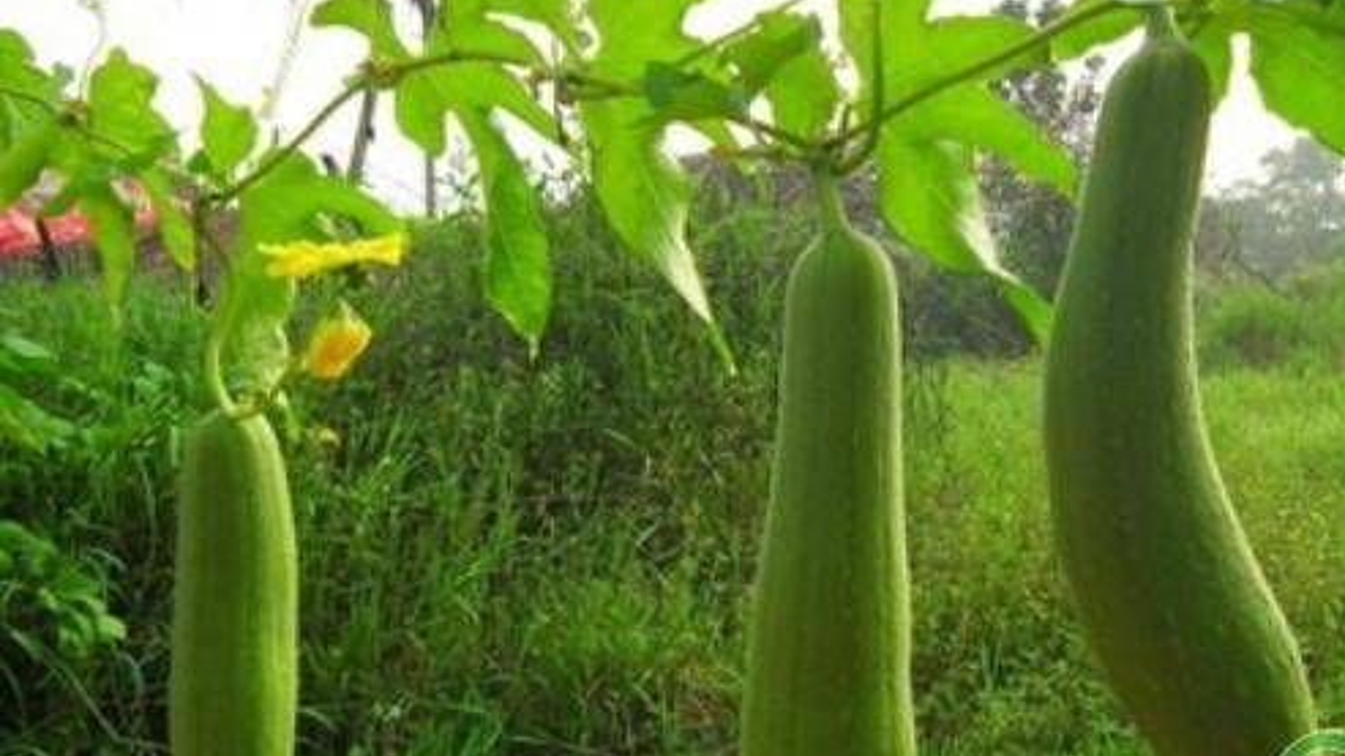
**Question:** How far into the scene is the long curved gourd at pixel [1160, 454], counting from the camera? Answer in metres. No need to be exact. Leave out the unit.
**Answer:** 0.9

